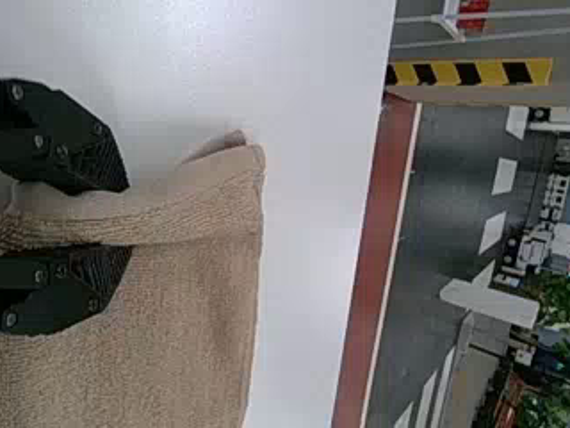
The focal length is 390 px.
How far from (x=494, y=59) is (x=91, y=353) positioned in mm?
1928

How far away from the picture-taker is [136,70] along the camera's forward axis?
0.183 m

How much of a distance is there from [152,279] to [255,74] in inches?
5.64

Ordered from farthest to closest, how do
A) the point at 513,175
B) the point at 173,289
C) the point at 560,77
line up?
the point at 513,175
the point at 560,77
the point at 173,289

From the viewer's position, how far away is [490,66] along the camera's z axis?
1694mm

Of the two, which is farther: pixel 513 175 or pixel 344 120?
pixel 513 175

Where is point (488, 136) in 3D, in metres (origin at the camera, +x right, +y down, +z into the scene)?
(2.505, -0.958, 4.902)

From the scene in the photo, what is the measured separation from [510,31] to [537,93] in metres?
0.403

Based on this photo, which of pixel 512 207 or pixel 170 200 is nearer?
pixel 170 200

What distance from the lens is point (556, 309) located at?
7.344 metres

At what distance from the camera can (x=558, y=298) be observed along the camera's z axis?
7428mm

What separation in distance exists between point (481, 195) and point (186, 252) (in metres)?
5.723

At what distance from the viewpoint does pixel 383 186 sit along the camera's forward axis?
104.77 inches

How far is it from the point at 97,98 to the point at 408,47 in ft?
6.395

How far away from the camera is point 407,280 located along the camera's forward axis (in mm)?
3435

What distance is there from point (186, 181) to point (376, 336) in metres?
3.139

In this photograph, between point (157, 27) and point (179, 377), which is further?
point (179, 377)

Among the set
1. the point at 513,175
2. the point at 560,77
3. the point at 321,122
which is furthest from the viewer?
the point at 513,175

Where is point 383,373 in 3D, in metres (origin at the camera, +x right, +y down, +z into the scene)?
(0.865, 1.410, 3.463)

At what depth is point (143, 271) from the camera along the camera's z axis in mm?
204

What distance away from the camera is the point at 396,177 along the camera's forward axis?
2786 millimetres

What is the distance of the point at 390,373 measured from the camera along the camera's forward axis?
3613mm

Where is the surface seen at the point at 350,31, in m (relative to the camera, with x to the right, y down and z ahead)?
(0.054, -0.154, 0.328)
